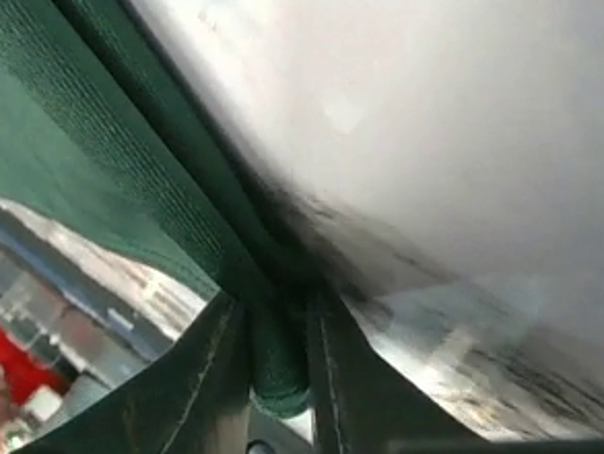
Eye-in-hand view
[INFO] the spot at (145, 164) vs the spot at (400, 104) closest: spot at (400, 104)
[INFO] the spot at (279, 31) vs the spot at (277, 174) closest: spot at (279, 31)
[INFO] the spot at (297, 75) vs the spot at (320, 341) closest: spot at (297, 75)
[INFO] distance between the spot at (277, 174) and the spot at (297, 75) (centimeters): 2.9
